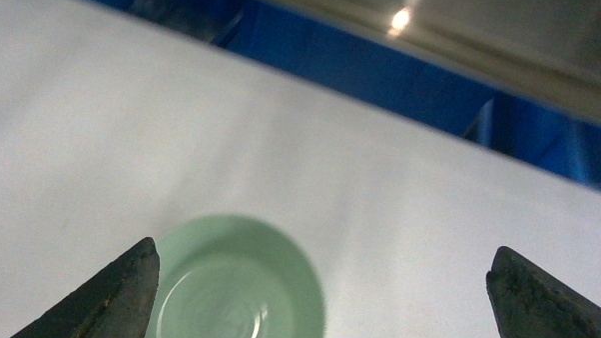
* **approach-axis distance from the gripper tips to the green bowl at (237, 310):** 11.4 cm
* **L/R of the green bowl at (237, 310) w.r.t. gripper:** left
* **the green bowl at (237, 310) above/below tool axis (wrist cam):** 16.0 cm down
